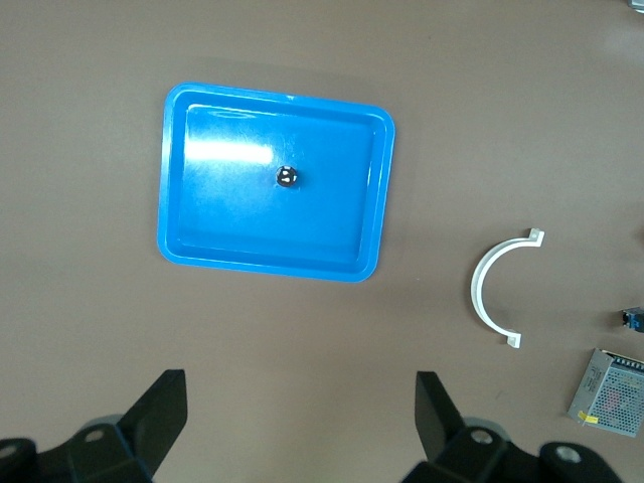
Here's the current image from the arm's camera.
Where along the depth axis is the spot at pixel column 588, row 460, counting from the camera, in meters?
0.093 meters
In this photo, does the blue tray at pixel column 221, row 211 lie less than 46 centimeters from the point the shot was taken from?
no
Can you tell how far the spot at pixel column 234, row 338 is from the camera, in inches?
25.1 inches
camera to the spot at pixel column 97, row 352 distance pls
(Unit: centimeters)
62.8 centimeters
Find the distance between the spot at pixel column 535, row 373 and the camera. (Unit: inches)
26.6 inches
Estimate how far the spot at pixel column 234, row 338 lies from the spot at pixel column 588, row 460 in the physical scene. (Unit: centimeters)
59.1 centimeters
